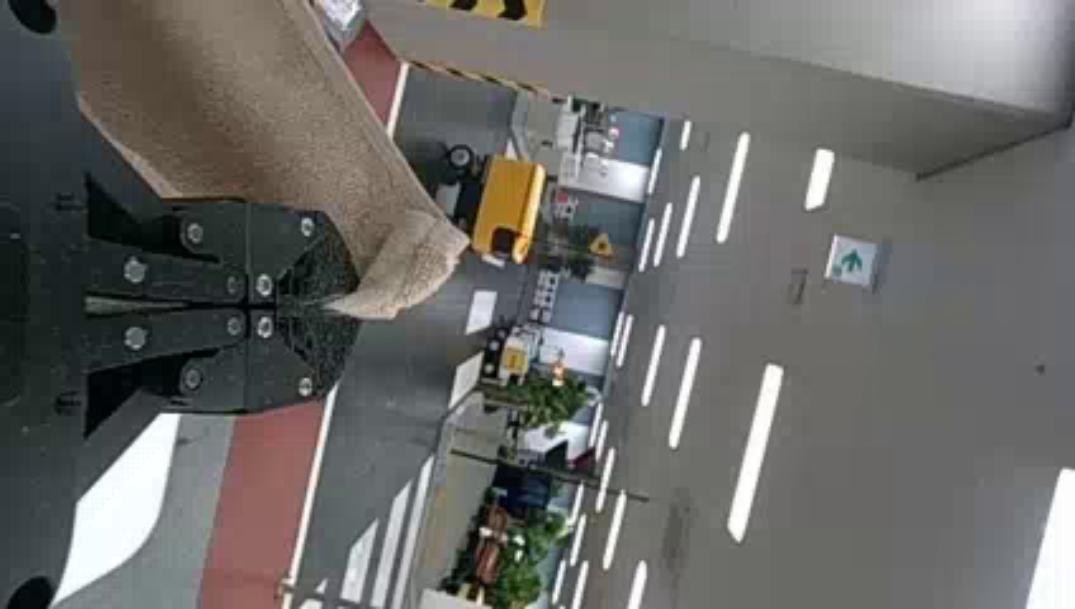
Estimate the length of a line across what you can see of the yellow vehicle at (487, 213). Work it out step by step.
Real span ≈ 71.2 cm
Edge pixels: (480, 252), (499, 158)
Apparent span = √((499 − 480)² + (252 − 158)²) = 96 px
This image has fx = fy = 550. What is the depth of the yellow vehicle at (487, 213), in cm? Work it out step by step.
Depth = focal length × real span ÷ apparent span = 550 × 71.2 ÷ 96 = 407.9 cm
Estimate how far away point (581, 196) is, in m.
14.234
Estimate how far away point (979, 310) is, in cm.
214.0
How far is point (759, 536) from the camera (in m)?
3.645
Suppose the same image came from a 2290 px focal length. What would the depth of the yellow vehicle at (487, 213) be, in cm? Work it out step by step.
Depth = focal length × real span ÷ apparent span = 2290 × 71.2 ÷ 96 = 1698.4 cm
